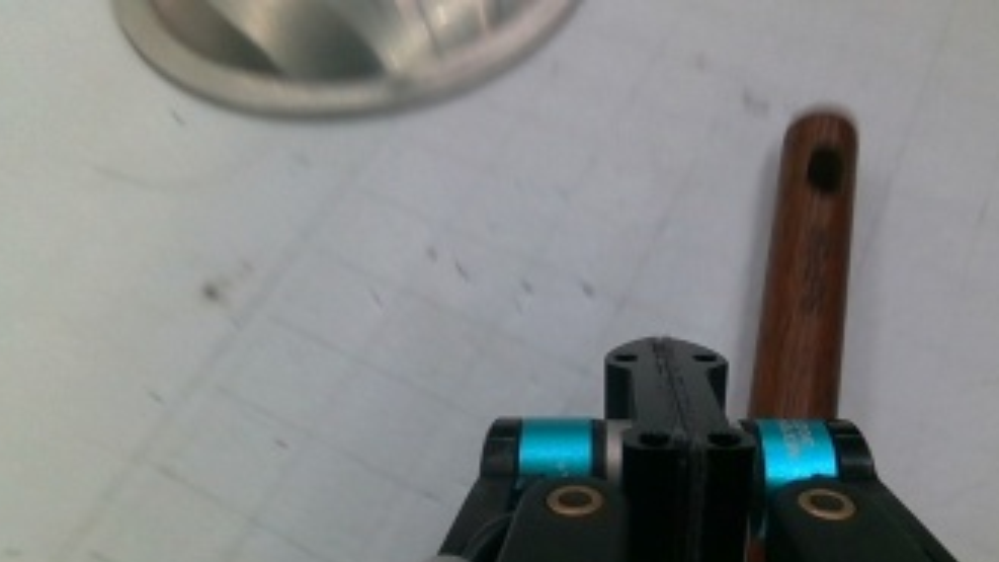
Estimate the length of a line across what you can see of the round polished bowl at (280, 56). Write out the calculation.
Physical size ≈ 10.4 cm
Edges: (144, 57), (520, 57)
Size in the image = 520 - 144 = 376 px
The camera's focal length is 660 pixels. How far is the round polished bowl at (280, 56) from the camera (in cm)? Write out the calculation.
Distance = focal length × physical size / size in the image = 660 × 10.4 / 376 = 18.3 cm
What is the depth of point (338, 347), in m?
0.149
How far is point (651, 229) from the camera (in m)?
0.162
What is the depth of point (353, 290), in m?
0.155
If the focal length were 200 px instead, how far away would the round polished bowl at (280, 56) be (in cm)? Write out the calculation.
Distance = focal length × physical size / size in the image = 200 × 10.4 / 376 = 5.5 cm
